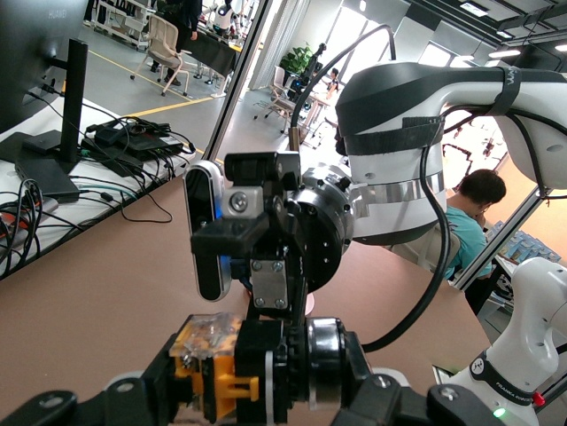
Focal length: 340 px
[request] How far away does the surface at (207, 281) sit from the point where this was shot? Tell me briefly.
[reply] The surface at (207, 281) sits 23.1 centimetres from the camera.
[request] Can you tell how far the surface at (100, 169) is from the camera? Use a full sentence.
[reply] Relative to the camera, the surface at (100, 169) sits at a depth of 104.4 centimetres.
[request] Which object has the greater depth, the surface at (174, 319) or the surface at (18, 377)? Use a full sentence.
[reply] Between the surface at (174, 319) and the surface at (18, 377), the object deeper in the scene is the surface at (174, 319).
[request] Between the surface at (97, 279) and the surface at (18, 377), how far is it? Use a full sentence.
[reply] The straight-line distance between the surface at (18, 377) and the surface at (97, 279) is 23.1 centimetres.
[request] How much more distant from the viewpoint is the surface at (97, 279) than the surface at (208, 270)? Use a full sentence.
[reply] Subtracting the depth of the surface at (208, 270) from that of the surface at (97, 279) gives 46.9 centimetres.
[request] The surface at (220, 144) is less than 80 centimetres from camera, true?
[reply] no
